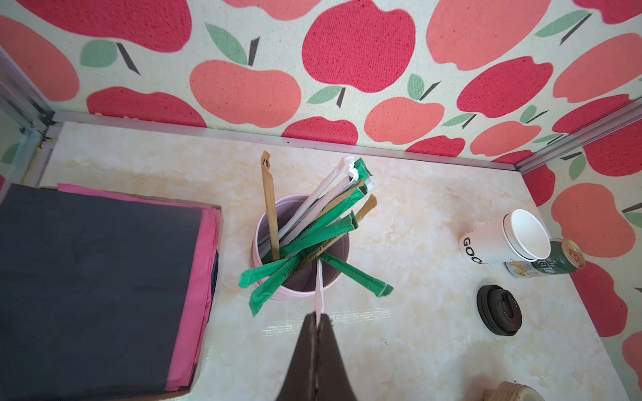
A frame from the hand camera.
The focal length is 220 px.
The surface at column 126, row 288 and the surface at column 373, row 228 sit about 39.8 centimetres from each other.
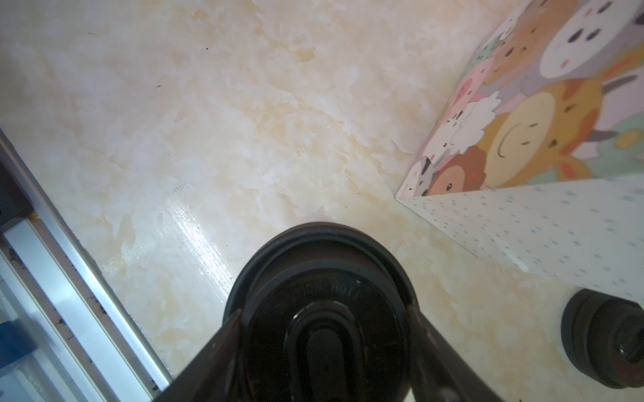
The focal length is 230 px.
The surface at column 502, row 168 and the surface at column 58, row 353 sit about 36.2 centimetres from each other.
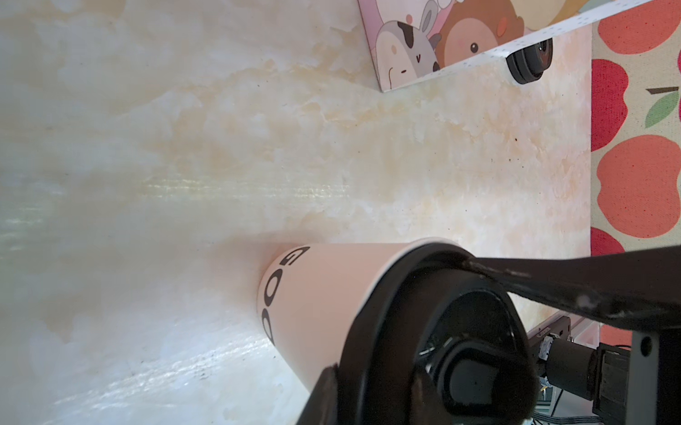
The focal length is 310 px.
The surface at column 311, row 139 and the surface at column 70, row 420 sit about 17.8 centimetres from each other.
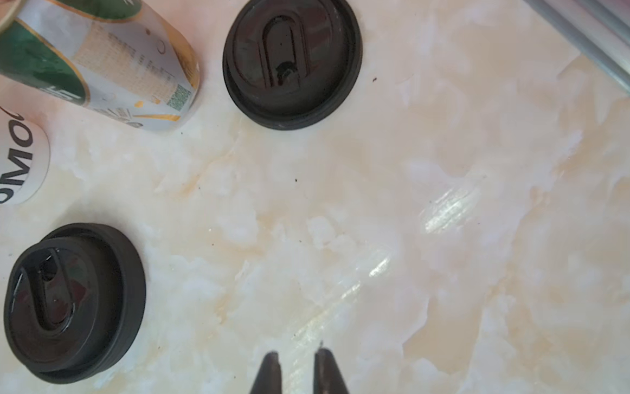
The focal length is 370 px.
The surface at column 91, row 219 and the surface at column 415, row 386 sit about 22.4 centimetres from each other.
